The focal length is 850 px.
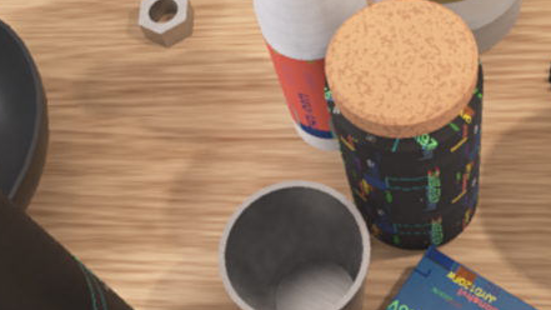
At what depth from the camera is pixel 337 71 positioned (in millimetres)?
357

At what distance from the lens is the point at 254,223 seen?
42.3 centimetres

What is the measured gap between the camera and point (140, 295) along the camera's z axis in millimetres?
485

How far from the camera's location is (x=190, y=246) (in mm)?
493

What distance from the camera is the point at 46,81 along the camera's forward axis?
0.567 m

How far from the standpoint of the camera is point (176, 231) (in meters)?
0.499

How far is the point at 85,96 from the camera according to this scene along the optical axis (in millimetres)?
556

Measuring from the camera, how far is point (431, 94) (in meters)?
0.344
